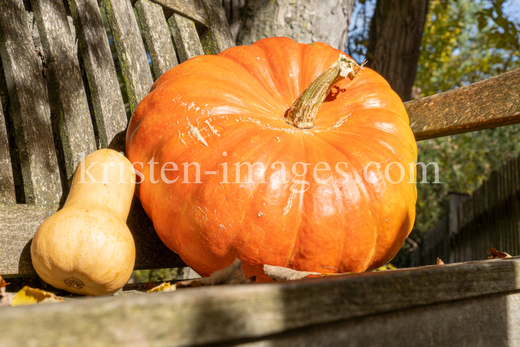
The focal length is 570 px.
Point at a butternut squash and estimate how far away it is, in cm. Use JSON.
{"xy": [90, 229], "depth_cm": 74.4}
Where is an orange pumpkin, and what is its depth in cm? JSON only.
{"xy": [270, 137], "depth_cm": 85.9}
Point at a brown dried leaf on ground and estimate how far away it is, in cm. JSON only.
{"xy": [220, 278], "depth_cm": 63.9}
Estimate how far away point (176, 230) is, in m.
0.851
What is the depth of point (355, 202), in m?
0.831
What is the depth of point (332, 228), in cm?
81.7
